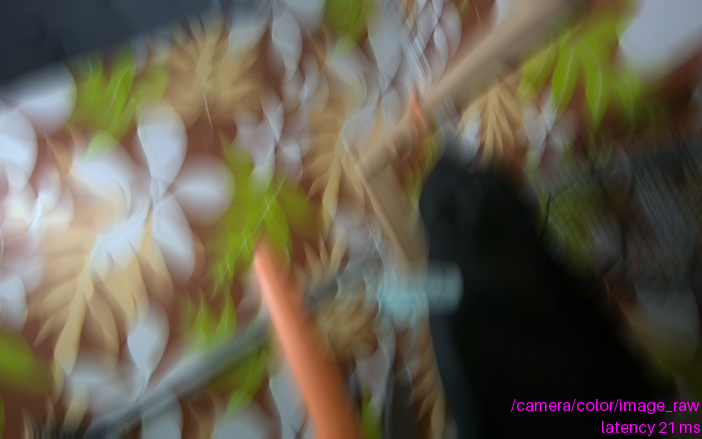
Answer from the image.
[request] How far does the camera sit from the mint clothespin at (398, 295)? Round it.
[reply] Depth: 19 cm.
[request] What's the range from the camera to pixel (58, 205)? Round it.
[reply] Somewhere near 54 cm.
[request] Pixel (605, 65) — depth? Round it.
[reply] Around 40 cm.
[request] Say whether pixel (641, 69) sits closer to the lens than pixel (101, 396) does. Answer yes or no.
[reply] yes
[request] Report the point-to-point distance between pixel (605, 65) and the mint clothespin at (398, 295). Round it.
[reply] 43 cm or so.
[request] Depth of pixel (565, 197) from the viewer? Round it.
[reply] 54 cm.
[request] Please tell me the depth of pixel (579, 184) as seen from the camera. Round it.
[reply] About 49 cm from the camera.
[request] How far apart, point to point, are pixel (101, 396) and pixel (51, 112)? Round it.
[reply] approx 46 cm
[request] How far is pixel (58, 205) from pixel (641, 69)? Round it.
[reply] Looks like 87 cm.
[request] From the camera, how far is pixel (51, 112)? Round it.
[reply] I'd estimate 54 cm.
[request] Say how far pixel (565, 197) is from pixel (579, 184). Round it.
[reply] Just about 6 cm.
